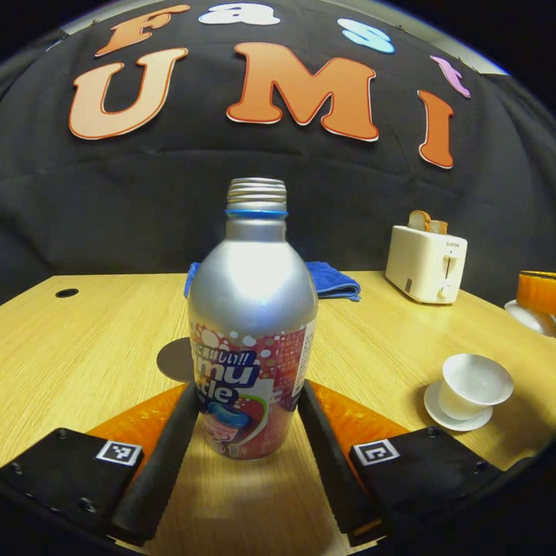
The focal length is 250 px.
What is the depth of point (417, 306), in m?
0.408
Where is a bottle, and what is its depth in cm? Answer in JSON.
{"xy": [251, 294], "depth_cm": 9.1}
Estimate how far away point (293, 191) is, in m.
0.493
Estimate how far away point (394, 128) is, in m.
0.397
